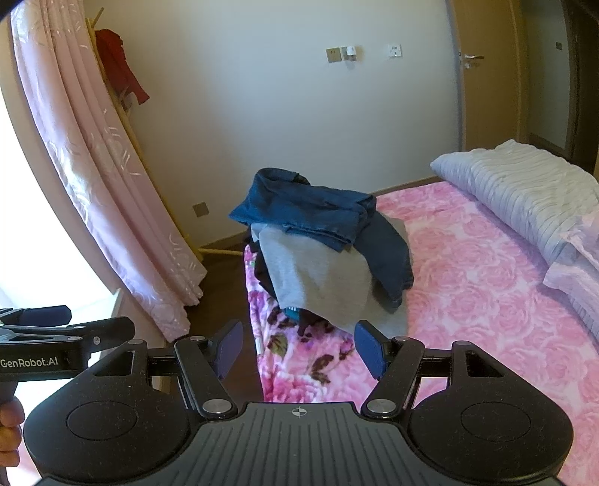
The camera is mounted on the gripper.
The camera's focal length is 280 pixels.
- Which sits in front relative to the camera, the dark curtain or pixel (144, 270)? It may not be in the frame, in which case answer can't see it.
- can't see it
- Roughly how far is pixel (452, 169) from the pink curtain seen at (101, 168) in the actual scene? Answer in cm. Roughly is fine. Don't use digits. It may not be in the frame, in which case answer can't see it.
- one hundred forty-six centimetres
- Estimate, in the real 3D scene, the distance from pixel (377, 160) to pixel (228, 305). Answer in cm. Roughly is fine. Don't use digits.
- one hundred forty-one centimetres
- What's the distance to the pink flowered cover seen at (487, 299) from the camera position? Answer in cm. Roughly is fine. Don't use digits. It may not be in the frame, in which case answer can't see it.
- sixty-two centimetres
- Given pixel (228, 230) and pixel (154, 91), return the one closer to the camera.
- pixel (154, 91)
